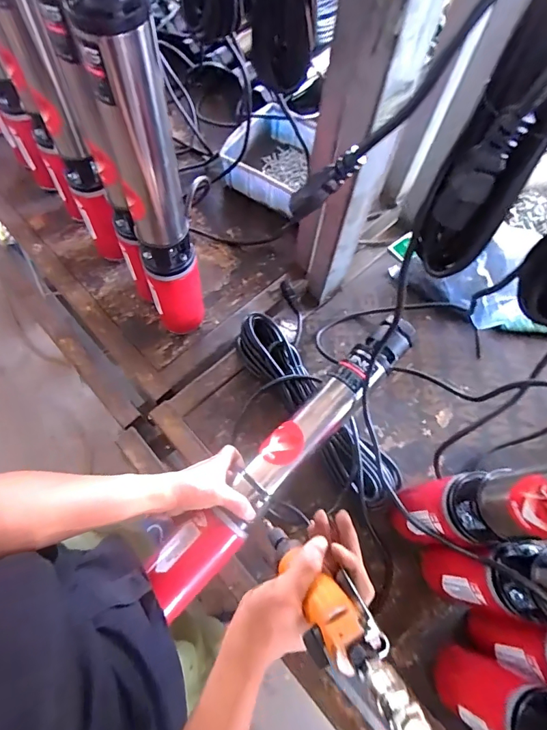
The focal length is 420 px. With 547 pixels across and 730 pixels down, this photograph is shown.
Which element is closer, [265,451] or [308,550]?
[308,550]

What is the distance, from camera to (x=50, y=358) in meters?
1.587

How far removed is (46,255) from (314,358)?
0.533 meters

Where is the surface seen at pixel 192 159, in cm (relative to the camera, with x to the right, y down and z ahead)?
(-18.2, -44.3, 90.3)

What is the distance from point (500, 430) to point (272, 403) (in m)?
0.354

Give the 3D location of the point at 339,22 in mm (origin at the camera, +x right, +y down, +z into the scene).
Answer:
(60, -334, 428)

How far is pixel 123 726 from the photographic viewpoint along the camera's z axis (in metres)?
0.355

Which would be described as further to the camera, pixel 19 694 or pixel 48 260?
pixel 48 260

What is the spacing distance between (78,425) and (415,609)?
53.97 inches

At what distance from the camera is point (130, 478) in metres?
0.482

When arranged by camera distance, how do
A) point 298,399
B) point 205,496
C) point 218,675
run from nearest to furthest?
point 218,675
point 205,496
point 298,399

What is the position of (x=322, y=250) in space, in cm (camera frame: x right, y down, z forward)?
(6.5, -16.6, 62.6)

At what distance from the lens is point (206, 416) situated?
2.201 ft

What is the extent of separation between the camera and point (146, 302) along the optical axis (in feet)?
2.424

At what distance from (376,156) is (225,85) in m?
0.622

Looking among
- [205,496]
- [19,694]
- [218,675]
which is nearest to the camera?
[19,694]

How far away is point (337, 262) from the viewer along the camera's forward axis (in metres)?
0.654

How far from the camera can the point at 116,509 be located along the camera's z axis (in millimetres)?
454

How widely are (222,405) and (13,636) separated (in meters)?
0.429

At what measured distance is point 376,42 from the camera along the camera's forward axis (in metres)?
0.380

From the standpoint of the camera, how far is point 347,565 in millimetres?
372

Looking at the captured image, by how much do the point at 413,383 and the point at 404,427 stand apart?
7.3 cm

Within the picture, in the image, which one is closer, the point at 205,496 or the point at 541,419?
the point at 205,496
